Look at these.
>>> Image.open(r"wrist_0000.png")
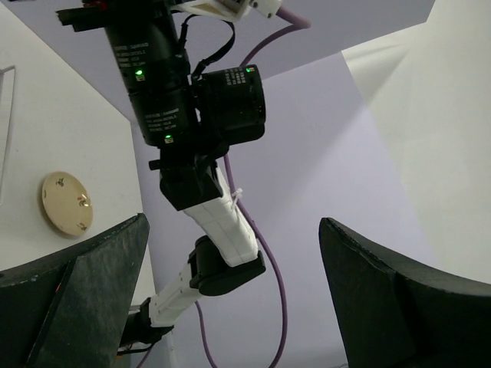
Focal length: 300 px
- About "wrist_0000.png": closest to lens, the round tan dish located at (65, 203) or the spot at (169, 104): the spot at (169, 104)
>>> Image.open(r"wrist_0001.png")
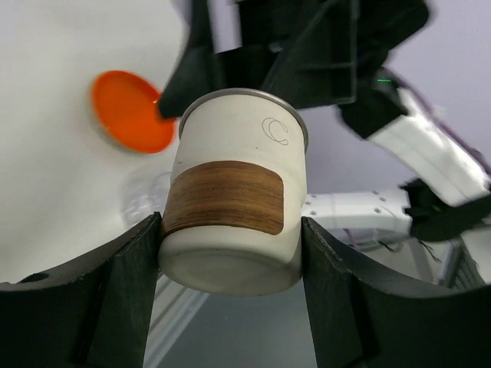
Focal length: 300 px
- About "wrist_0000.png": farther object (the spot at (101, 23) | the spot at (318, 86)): the spot at (318, 86)
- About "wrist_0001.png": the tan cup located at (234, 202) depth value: 115 millimetres
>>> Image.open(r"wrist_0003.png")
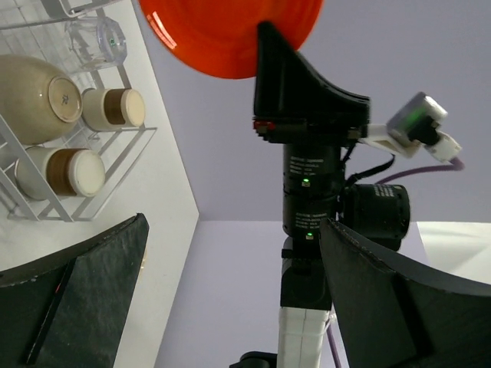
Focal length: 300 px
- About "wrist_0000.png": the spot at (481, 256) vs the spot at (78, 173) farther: the spot at (481, 256)
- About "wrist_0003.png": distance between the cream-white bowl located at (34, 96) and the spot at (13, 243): 223 millimetres
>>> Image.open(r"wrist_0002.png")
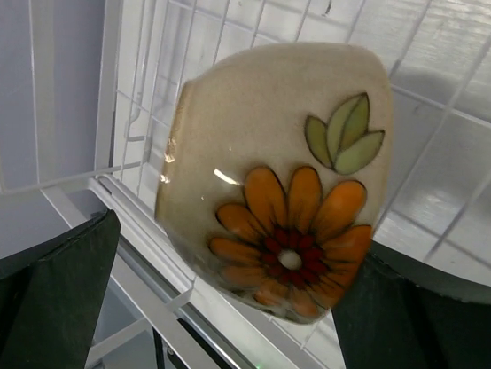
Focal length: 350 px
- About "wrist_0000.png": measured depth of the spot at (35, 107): 690 millimetres
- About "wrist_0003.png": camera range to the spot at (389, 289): 76 millimetres
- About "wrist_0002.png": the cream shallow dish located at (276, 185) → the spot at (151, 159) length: 297 millimetres
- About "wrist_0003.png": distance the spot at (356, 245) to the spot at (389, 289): 27 millimetres
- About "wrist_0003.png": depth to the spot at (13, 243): 431 millimetres
